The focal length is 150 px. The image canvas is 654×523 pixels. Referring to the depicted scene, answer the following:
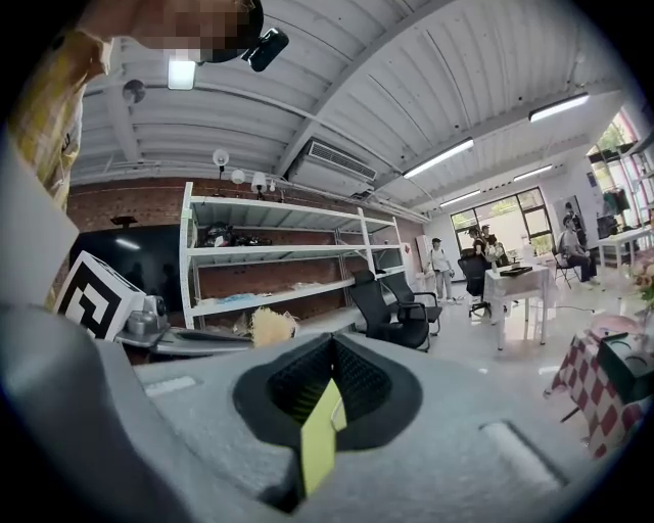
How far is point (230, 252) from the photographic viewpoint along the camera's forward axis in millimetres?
1068

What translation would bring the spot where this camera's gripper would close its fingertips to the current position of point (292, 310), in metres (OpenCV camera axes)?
(-0.493, 0.670, 1.818)

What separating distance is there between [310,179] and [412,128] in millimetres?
1685

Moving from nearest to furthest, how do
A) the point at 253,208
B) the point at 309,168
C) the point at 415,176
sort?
the point at 253,208, the point at 309,168, the point at 415,176

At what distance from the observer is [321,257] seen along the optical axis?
2.328 meters

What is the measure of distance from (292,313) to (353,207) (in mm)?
2295

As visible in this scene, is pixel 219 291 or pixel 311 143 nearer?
pixel 219 291

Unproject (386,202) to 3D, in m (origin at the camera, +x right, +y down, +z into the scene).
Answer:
(1.259, -1.178, 3.299)

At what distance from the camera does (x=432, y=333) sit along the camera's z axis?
73.86 inches

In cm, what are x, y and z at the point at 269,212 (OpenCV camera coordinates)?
(-63.4, -42.9, 149.7)

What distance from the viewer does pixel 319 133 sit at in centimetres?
171.8

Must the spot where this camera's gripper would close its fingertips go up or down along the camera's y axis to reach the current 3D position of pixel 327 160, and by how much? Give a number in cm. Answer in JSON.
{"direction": "up", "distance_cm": 129.3}

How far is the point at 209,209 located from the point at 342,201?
2.305 m

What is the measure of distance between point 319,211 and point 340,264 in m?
1.070

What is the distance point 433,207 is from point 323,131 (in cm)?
483.6

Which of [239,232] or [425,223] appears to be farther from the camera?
[425,223]

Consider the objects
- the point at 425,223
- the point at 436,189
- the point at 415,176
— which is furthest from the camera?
the point at 425,223

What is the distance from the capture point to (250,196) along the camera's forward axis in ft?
6.240

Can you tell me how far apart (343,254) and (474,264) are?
2.342 meters

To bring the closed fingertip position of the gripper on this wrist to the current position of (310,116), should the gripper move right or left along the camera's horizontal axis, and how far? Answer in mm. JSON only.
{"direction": "left", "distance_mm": 202}

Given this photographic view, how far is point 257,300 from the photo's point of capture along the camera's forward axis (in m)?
1.122

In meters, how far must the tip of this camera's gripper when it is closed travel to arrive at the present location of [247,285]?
1.862

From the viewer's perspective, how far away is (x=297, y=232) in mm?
2190

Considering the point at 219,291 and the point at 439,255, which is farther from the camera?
the point at 439,255

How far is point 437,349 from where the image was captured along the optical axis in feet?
4.924

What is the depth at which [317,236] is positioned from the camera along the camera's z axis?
93.88 inches

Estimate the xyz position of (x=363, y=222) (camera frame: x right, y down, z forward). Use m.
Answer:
(0.451, -0.458, 2.121)
